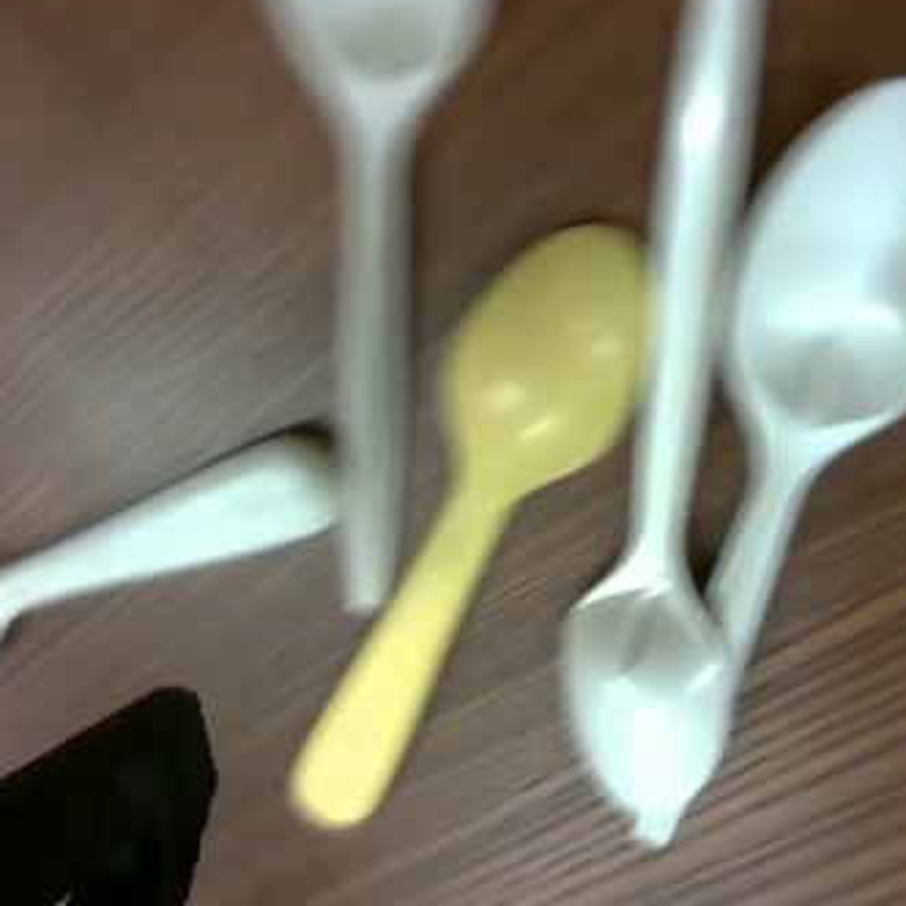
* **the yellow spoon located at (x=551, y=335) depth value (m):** 0.16
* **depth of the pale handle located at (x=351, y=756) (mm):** 206
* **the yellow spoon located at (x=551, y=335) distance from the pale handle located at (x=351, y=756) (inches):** 5
